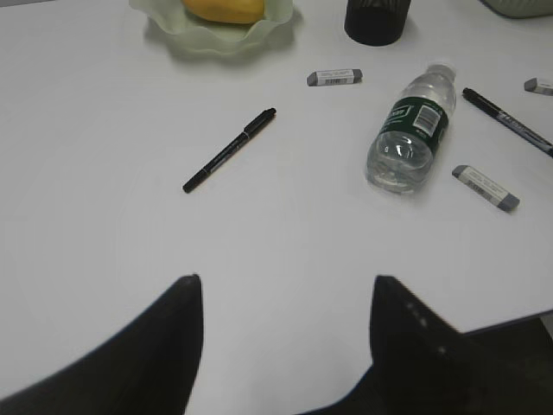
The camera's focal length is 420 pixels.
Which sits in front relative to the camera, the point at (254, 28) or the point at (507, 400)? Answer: The point at (507, 400)
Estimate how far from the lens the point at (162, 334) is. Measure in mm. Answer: 87 mm
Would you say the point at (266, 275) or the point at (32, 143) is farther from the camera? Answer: The point at (32, 143)
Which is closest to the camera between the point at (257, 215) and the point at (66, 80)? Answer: The point at (257, 215)
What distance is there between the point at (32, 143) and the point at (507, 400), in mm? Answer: 500 mm
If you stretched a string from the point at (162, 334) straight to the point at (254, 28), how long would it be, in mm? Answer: 478 mm
